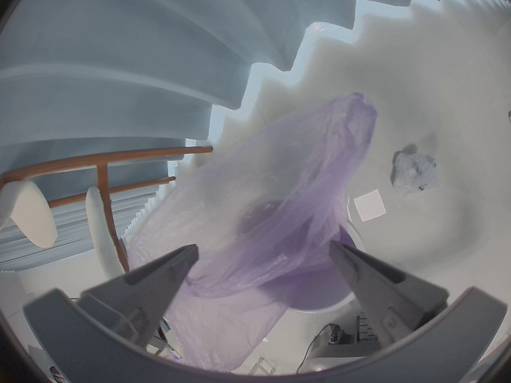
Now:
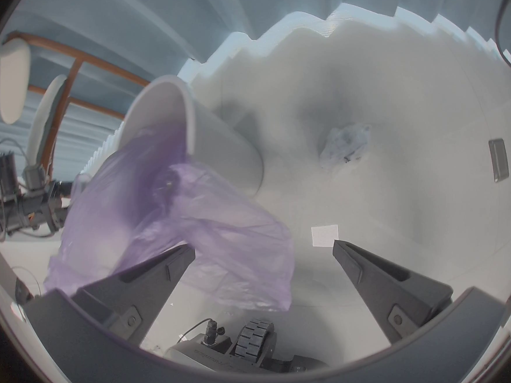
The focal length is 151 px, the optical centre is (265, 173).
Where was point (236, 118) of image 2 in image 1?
[303, 162]
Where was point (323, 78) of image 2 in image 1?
[374, 101]
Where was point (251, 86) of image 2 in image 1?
[304, 124]
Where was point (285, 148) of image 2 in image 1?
[361, 181]
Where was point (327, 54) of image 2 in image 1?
[367, 71]
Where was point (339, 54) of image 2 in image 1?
[379, 69]
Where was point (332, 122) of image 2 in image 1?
[396, 147]
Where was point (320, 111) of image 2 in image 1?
[383, 139]
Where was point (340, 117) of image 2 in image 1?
[401, 141]
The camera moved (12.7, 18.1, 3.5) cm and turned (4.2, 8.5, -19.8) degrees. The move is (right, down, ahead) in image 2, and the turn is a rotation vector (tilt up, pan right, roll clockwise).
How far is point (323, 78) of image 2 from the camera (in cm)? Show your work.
In image 1: (374, 101)
Lens distortion: too large to triangulate
Depth ≈ 33.2 cm
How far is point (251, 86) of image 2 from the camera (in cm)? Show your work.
In image 1: (304, 124)
Lens distortion: too large to triangulate
Depth ≈ 40.5 cm
